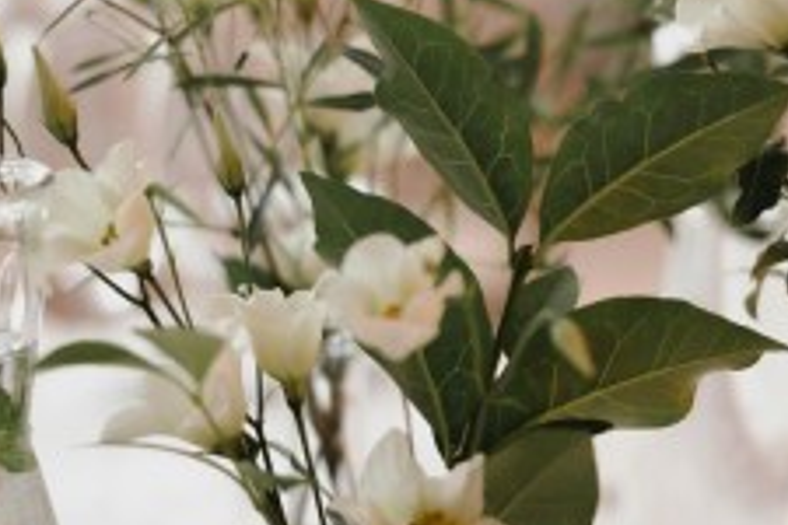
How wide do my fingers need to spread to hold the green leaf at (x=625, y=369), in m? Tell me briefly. Something like 0.04 m.
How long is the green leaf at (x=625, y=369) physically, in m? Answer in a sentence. That's around 0.08 m.
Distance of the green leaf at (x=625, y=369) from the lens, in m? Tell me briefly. Depth: 1.21 m.
